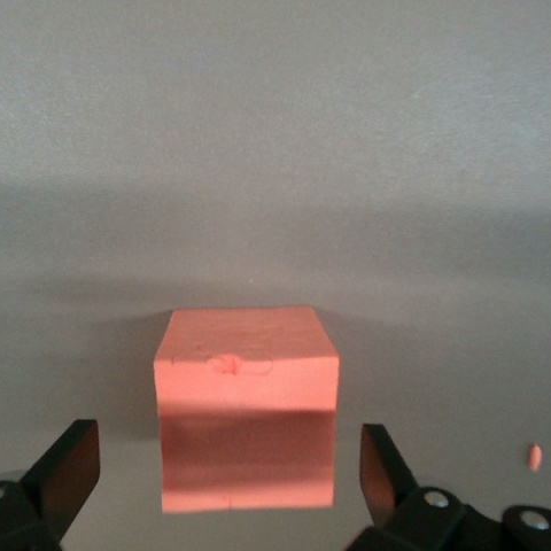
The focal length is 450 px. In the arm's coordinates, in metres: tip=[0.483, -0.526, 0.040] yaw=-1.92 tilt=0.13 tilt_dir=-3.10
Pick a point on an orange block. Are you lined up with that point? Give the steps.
Orange block: at (245, 403)
Where the gripper would land: (230, 448)
Gap right in the image ≈ 0.006 m
Gap up in the image ≈ 0.025 m
Image right, in the arm's axes = (cos(yaw), sin(yaw)) = (cos(-1.92), sin(-1.92)) = (-0.342, -0.940)
Image up, in the arm's axes = (-sin(yaw), cos(yaw)) = (0.940, -0.342)
Move = gap right · image right + gap up · image up = 0.006 · (-0.342, -0.940) + 0.025 · (0.940, -0.342) = (0.021, -0.014) m
New position = tip + move = (0.483, -0.526) + (0.021, -0.014) = (0.504, -0.540) m
Length of the move = √(0.021² + (-0.014)²) = 0.025 m
Lined up (within 0.02 m)? 0.025 ≥ 0.02, so no
